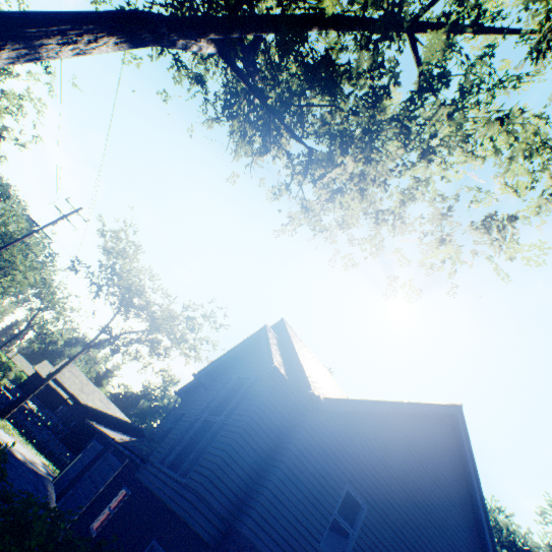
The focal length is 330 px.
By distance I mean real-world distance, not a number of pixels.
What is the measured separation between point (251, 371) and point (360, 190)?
7.22 meters

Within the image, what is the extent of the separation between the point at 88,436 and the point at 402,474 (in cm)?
3245

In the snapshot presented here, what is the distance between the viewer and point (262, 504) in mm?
7339

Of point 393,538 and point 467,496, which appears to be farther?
point 467,496

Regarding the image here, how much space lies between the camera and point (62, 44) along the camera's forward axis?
4.00 meters

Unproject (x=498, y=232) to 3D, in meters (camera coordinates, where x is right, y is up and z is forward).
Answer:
(6.88, 1.34, 10.18)

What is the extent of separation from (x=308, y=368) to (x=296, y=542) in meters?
4.68

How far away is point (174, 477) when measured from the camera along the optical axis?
26.5 ft

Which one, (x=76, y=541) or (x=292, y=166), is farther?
(x=292, y=166)

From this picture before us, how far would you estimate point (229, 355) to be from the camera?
1194cm

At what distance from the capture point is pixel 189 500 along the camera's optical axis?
276 inches

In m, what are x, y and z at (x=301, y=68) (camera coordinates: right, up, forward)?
(0.82, 6.71, 10.66)

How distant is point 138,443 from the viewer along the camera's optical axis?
43.1ft

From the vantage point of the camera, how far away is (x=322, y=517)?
320 inches

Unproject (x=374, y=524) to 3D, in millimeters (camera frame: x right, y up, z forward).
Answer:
(2748, -6927, 9005)

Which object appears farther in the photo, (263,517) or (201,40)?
(263,517)

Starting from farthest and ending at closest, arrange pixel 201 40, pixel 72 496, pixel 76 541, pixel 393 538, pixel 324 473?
pixel 72 496
pixel 393 538
pixel 324 473
pixel 201 40
pixel 76 541

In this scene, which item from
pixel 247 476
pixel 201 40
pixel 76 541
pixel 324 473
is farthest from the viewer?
pixel 324 473

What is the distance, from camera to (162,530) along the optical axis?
8.74 m

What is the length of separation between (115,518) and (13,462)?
956cm

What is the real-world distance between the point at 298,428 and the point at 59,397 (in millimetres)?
60634

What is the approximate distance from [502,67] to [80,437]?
131 feet

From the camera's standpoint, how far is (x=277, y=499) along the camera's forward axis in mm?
7566
